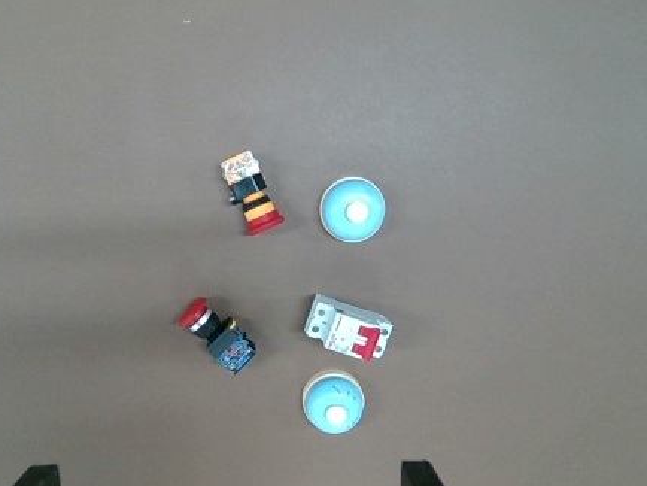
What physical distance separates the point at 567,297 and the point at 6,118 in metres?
0.591

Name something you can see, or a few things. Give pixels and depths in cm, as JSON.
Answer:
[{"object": "bell", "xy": [354, 210], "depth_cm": 54.4}]

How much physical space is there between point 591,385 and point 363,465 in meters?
0.256

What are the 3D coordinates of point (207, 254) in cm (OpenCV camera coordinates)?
(-11.7, 1.1, 57.5)

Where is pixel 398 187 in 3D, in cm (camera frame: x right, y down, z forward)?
(7.3, -5.5, 58.5)

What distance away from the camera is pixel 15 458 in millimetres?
584

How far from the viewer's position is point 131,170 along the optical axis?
0.557 m

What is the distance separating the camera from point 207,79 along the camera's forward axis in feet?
1.815

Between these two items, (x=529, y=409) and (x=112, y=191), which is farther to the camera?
(x=529, y=409)

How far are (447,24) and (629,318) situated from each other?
13.92 inches

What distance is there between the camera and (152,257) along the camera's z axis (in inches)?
22.44

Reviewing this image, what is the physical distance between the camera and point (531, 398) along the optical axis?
62.7 centimetres

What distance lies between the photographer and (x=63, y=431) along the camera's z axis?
58.4 centimetres

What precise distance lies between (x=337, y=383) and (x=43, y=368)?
306 mm

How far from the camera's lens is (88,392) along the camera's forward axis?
1.909 feet

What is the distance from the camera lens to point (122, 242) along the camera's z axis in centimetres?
56.5

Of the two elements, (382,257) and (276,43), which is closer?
(276,43)
